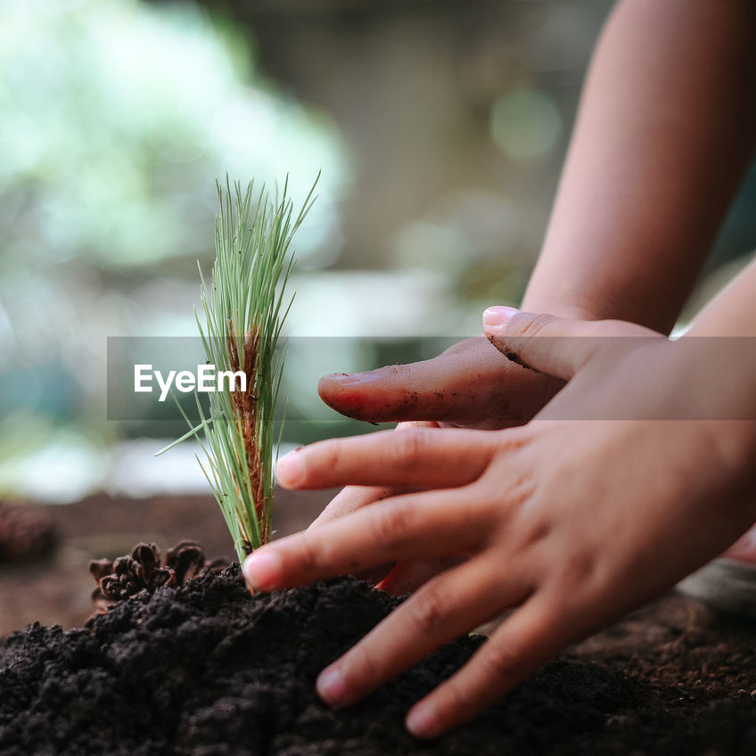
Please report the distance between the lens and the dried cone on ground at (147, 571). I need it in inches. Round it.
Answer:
The dried cone on ground at (147, 571) lies at roughly 11 in from the camera.
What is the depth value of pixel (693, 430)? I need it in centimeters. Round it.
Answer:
The camera sees pixel (693, 430) at a depth of 21 cm.
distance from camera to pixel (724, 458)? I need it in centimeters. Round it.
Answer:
Relative to the camera, pixel (724, 458) sits at a depth of 21 cm.
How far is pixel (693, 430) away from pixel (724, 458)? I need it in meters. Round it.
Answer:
Going straight from pixel (693, 430) to pixel (724, 458) covers 0.01 m.
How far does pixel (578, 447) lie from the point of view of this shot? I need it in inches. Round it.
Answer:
Seen from the camera, pixel (578, 447) lies at a depth of 8 in.
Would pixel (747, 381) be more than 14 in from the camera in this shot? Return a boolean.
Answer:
false
